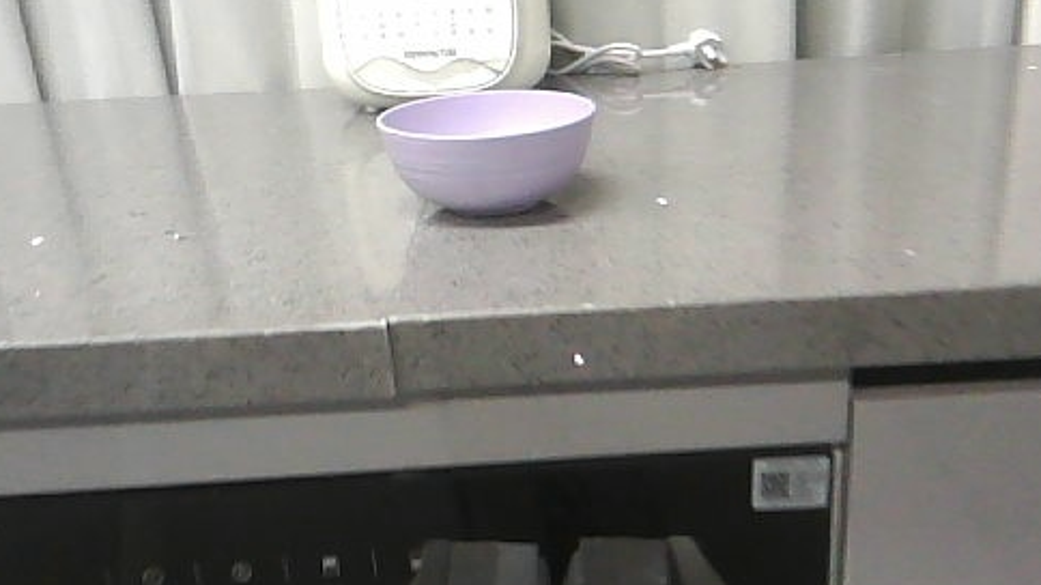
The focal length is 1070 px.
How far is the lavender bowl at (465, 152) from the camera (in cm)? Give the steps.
Actual size: about 11.6 cm
Edges: (388, 152), (583, 152)
Apparent size = 583 - 388 = 195 px
Depth = focal length * actual size / apparent size = 1070 * 11.6 / 195 = 63.7 cm
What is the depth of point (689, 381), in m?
0.533
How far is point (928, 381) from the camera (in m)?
0.546
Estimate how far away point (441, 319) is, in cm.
51.0
